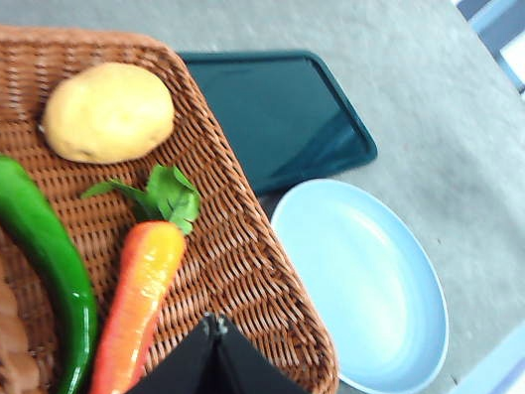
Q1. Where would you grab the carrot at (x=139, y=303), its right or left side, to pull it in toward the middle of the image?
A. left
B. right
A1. B

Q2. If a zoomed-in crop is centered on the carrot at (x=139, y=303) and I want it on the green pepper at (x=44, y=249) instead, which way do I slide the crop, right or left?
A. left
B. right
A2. A

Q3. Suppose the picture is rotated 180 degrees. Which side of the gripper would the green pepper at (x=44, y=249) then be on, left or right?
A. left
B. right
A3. B

